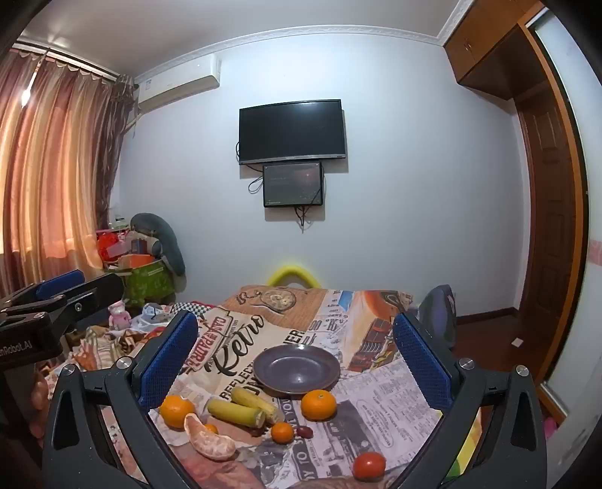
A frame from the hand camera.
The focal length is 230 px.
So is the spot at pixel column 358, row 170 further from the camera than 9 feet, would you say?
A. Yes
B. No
B
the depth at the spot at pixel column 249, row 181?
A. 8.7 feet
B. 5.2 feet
B
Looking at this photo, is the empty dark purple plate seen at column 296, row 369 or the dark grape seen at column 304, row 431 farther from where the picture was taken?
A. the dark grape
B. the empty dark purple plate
B
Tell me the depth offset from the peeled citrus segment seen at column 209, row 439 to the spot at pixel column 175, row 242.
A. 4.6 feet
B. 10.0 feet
A
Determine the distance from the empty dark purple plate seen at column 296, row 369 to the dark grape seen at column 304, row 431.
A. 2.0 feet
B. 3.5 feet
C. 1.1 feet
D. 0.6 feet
D
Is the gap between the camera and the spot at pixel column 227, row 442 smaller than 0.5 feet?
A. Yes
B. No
B
